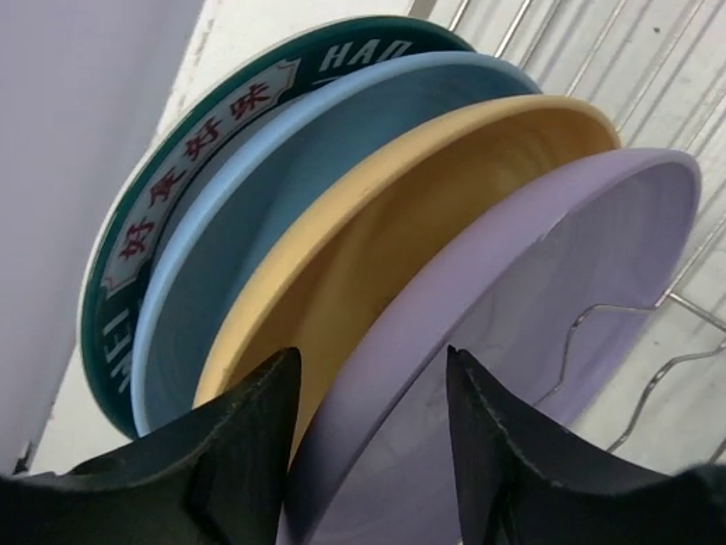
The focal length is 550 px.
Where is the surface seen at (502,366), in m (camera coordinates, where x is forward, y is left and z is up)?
(0.192, -0.050, -0.034)

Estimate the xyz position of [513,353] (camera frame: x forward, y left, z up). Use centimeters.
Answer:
(19.6, -5.5, -3.0)

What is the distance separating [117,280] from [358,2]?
268mm

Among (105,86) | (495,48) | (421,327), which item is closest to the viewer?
(421,327)

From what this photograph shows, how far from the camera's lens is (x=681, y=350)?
251 mm

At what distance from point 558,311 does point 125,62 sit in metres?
0.41

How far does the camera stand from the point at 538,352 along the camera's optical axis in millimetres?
207

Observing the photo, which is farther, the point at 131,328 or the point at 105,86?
the point at 105,86

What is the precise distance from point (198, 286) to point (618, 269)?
15.1 cm

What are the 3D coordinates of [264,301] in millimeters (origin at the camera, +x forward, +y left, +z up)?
(128, 23, -7)

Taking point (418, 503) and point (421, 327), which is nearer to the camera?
point (421, 327)

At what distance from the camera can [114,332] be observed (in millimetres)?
169

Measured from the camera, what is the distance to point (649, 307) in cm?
22.1

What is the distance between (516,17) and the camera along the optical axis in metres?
0.29

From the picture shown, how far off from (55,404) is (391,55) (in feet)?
1.82

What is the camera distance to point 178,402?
173 millimetres

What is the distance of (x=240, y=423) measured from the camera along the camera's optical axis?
0.09m

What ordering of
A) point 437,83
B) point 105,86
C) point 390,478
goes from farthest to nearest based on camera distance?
1. point 105,86
2. point 390,478
3. point 437,83

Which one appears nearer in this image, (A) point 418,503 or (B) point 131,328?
(B) point 131,328

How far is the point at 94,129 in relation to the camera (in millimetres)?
473

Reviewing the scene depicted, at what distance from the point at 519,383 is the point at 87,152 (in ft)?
1.40

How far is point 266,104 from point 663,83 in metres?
0.20

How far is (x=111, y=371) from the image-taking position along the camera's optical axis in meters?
0.18
